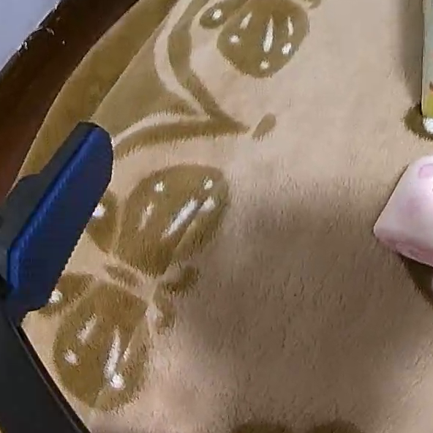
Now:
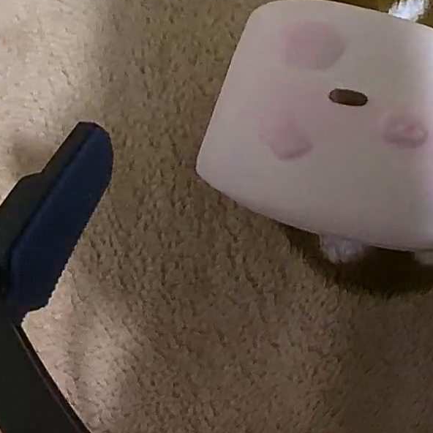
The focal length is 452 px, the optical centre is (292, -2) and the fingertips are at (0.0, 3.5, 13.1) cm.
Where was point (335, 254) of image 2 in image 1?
out of view
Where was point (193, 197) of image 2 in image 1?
[365, 258]
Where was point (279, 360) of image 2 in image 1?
[397, 355]
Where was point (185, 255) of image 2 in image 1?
[355, 290]
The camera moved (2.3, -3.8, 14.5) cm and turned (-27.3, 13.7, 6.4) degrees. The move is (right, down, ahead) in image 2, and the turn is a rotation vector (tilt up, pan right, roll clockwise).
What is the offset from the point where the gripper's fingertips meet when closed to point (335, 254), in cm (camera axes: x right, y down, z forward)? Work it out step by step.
Same point in image 1: out of view, so can't triangulate
Estimated depth ≈ 12.7 cm
Right of the camera ≈ 1.4 cm
Down from the camera ≈ 8.2 cm
From the fingertips = (right, down, depth) − fingertips = (1.4, 8.2, 12.7) − (0.0, 3.5, 13.1) = (1.4, 4.7, -0.4) cm
Between the fingers? no
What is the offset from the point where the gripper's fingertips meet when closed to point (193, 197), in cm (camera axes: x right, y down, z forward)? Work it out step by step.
Same point in image 1: (365, 258)
Lens distortion: too large to triangulate
Estimated depth ≈ 13.3 cm
Right of the camera ≈ -3.2 cm
Down from the camera ≈ 6.4 cm
From the fingertips = (right, down, depth) − fingertips = (-3.2, 6.4, 13.3) − (0.0, 3.5, 13.1) = (-3.2, 2.9, 0.2) cm
Between the fingers? no
